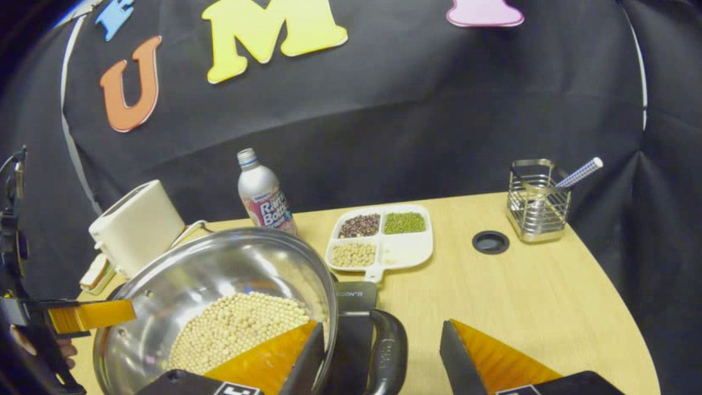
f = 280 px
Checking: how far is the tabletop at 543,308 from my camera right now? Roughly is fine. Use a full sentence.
The estimated depth of the tabletop at 543,308 from the camera is 22 centimeters.
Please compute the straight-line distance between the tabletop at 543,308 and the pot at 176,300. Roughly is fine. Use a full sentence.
The pot at 176,300 lies at a distance from the tabletop at 543,308 of about 43 centimeters.
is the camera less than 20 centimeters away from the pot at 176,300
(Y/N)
N
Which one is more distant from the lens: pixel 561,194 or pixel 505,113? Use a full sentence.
Depth comparison of pixel 561,194 and pixel 505,113: the farther is pixel 505,113.
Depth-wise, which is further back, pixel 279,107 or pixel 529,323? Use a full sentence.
Comparing how far pixel 279,107 and pixel 529,323 are from the camera, the farther is pixel 279,107.
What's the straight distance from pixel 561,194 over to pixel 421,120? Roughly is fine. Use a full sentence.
Between pixel 561,194 and pixel 421,120, the distance is 35 centimeters.
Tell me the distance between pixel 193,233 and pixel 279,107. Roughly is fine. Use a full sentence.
The Euclidean distance from pixel 193,233 to pixel 279,107 measures 41 centimeters.
